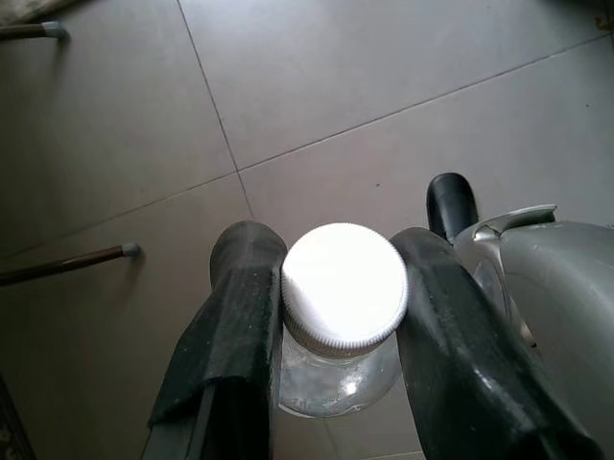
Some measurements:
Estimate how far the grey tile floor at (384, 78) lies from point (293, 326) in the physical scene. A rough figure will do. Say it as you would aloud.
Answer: sixty-one centimetres
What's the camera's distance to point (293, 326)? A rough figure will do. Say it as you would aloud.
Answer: eight centimetres
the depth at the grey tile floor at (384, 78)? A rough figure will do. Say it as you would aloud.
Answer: sixty-two centimetres
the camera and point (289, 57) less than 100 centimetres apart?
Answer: yes
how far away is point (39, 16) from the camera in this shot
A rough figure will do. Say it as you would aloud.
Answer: seventy centimetres
